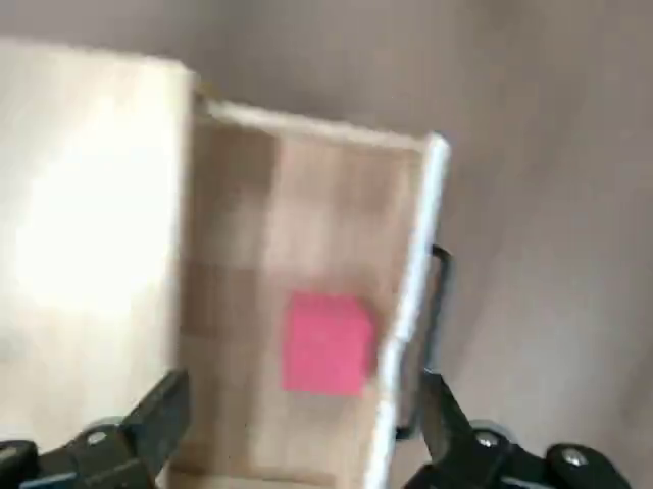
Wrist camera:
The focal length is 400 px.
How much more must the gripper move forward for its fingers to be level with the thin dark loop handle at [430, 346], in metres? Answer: Around 0.286 m forward.
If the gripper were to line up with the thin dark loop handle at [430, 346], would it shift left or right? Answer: From what I can see, right.
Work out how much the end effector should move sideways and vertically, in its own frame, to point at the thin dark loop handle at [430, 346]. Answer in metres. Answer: It's 0.119 m right and 0.096 m down in the gripper's frame.
